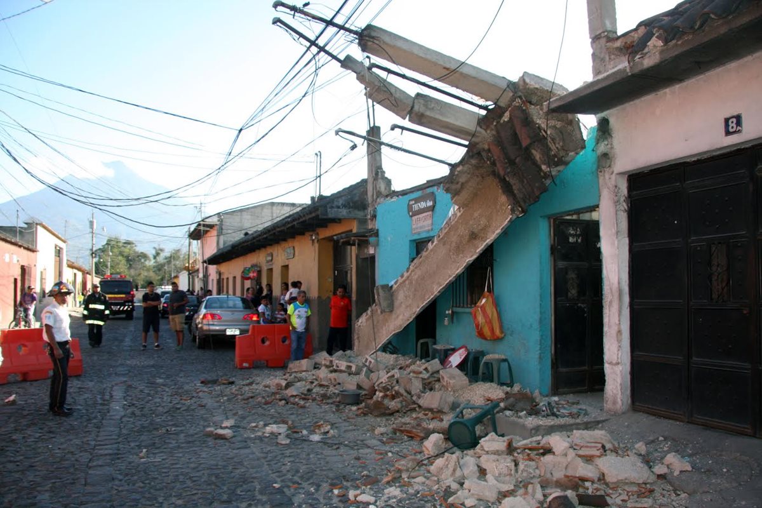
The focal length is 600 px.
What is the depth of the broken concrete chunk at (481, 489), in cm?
459.4
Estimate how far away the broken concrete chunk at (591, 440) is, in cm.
517.2
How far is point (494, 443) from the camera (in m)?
5.312
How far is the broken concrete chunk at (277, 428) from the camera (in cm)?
698.8
